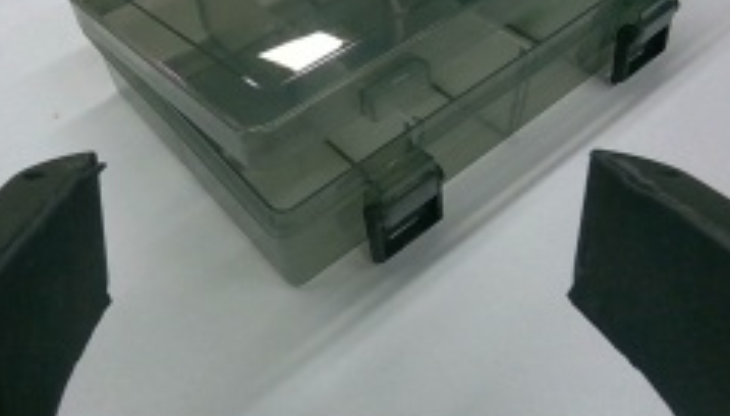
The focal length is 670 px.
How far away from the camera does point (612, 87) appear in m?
0.256

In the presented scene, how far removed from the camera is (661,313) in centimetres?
8.7

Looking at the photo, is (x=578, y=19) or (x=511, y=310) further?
(x=578, y=19)

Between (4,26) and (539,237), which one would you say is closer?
(539,237)

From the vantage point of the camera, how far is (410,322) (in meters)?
0.196

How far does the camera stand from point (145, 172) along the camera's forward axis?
233 mm

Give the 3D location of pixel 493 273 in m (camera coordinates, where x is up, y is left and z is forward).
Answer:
(-0.019, -0.038, 0.206)

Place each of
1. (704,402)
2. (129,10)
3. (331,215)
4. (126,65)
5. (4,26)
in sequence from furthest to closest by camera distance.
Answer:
1. (4,26)
2. (129,10)
3. (126,65)
4. (331,215)
5. (704,402)

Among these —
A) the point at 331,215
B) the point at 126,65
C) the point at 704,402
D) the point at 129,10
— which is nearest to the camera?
the point at 704,402

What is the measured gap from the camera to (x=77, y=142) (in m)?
0.243

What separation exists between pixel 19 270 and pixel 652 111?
0.754 ft

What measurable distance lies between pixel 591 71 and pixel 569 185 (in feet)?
0.175

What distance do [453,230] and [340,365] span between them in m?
0.057

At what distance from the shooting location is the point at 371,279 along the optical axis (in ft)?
0.672

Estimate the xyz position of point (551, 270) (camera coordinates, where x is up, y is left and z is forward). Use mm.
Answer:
(-18, -55, 207)

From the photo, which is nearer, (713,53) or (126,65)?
(126,65)

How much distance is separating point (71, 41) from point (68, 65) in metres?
0.018

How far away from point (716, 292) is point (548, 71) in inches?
6.37

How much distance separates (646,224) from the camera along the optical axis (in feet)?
0.290

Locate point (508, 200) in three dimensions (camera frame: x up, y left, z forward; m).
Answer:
(0.003, -0.046, 0.223)

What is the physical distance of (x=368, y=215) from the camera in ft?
0.633

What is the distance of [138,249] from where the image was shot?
8.38 inches

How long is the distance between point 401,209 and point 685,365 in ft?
0.376
